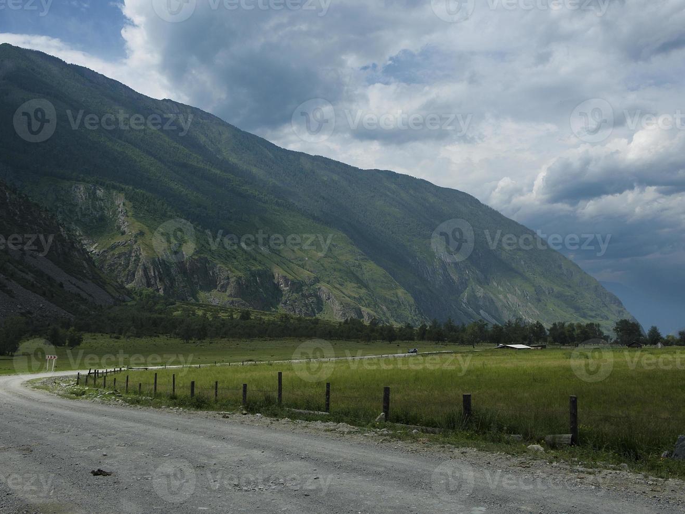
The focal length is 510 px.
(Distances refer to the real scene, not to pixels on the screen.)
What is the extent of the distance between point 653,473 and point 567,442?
9.67 feet

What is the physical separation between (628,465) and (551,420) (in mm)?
4444

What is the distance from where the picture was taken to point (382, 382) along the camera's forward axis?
37233 millimetres

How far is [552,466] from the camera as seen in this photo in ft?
45.7

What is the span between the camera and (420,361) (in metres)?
73.1

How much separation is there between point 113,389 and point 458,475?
35891 millimetres

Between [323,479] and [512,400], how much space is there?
15.7 meters

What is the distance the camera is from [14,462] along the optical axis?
1452cm

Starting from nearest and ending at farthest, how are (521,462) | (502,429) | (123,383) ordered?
1. (521,462)
2. (502,429)
3. (123,383)

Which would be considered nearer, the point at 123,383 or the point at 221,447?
the point at 221,447

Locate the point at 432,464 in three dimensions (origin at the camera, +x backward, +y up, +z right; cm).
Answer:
(-1391, -571, 246)

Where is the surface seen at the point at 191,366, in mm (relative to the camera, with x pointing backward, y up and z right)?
(-80139, -17228, -23733)

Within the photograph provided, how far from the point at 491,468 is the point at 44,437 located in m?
15.7

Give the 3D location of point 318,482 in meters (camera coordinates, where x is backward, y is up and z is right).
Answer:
(-11.96, -5.32, -0.56)

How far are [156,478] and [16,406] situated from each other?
72.6ft

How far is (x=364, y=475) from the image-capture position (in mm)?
12620

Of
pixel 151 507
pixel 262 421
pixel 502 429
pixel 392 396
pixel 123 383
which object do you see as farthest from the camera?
pixel 123 383

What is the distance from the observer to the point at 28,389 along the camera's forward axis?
44314 mm

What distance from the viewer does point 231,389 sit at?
111 feet

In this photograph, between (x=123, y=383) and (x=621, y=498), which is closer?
(x=621, y=498)

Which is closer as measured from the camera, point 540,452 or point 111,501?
point 111,501

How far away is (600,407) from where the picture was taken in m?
23.3

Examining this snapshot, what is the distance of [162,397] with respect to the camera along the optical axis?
33128 millimetres
